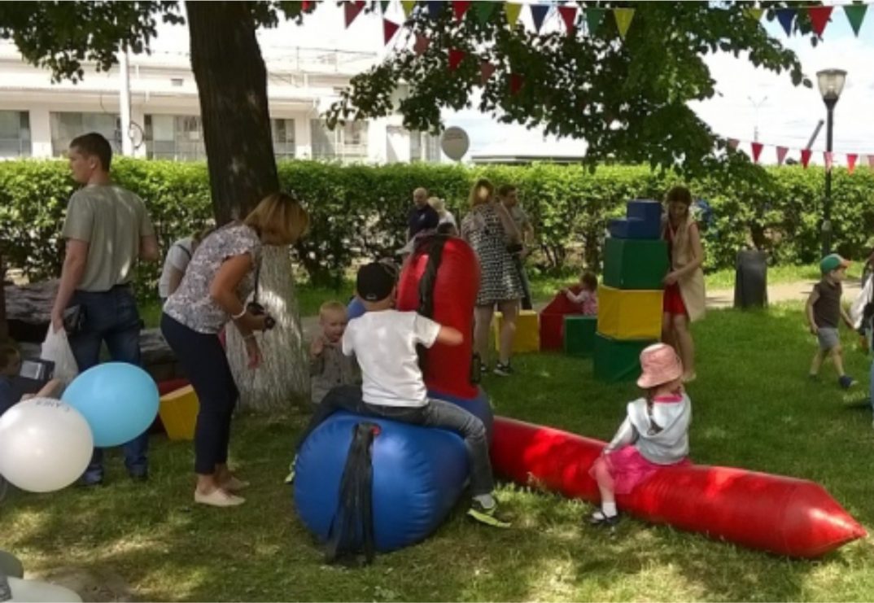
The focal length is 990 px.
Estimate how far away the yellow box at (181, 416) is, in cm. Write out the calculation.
Endpoints: (179, 388), (179, 441)
True span ≈ 34.5 cm
Span in pixels = 441 - 388 = 53 px
Depth = focal length × true span / span in pixels = 990 × 34.5 / 53 = 644.4 cm
